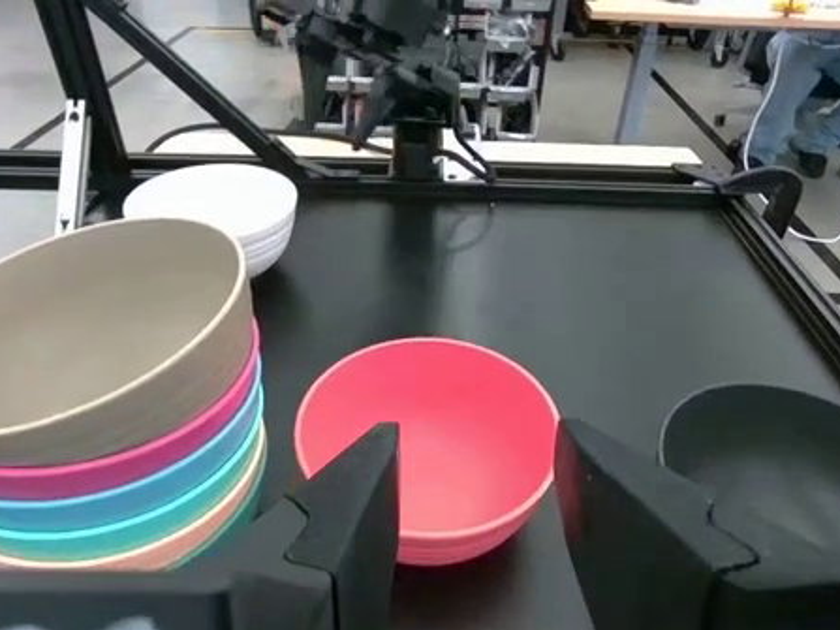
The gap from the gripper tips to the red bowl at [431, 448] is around 29.1 cm.
